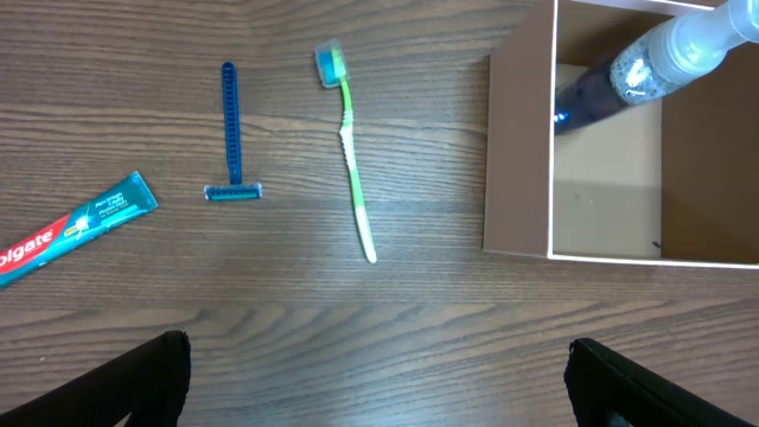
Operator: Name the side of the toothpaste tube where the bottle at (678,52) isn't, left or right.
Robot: left
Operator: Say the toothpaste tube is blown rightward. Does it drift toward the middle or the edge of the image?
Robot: the middle
